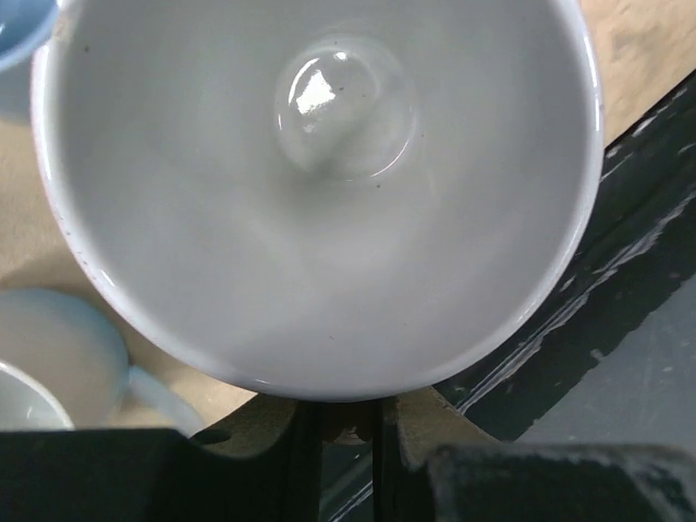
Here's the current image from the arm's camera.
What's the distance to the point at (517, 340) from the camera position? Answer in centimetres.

It's about 29.1 centimetres away.

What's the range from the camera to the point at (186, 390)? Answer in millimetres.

Maybe 264 millimetres.

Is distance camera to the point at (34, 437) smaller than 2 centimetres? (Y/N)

N

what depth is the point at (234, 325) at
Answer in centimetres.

Somewhere near 9.7 centimetres.

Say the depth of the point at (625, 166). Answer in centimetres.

Around 28.4 centimetres.

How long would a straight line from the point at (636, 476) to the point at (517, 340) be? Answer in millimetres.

Estimated: 277 millimetres.

